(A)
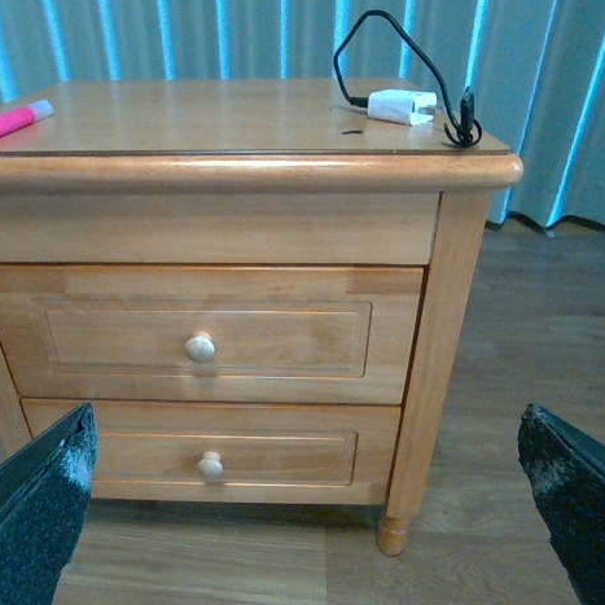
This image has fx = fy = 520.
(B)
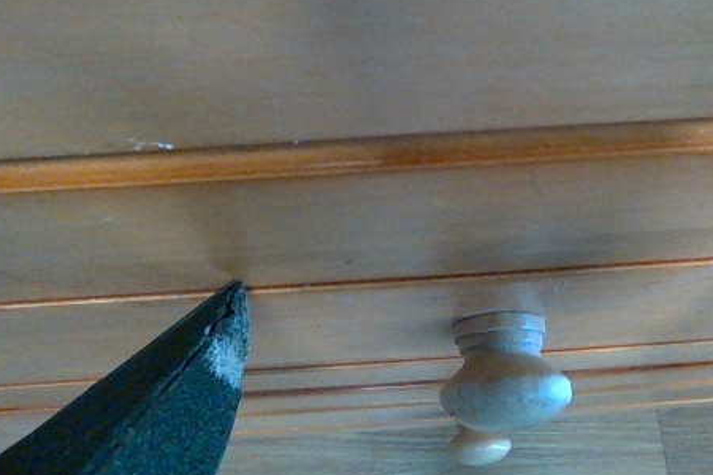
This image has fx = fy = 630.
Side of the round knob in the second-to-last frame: left.
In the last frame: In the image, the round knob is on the right.
